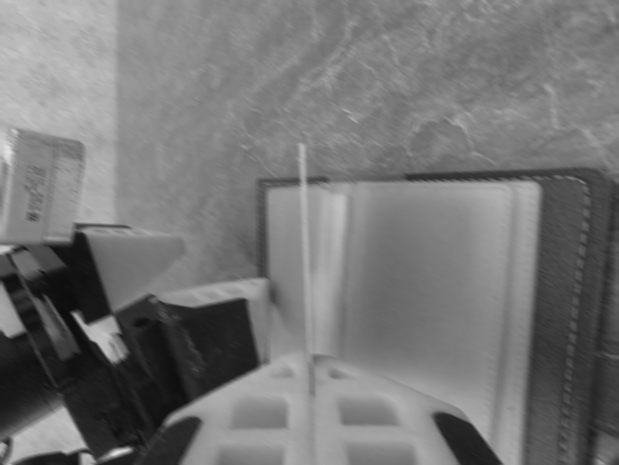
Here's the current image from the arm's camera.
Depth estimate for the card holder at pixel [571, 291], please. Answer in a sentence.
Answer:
It's about 92 mm away.
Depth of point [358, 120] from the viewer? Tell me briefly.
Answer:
About 155 mm.
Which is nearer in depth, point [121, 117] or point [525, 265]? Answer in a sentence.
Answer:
Point [525, 265] is closer.
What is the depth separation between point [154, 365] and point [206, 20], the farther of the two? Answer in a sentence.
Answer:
Point [206, 20] is farther by 146 mm.
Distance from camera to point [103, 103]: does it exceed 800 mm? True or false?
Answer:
false
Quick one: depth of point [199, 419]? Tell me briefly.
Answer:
63 mm or so.
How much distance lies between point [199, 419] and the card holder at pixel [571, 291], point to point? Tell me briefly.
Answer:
~89 mm
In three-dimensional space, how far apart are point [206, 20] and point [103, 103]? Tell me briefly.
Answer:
Roughly 407 mm.
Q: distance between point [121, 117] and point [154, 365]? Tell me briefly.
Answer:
Roughly 514 mm.
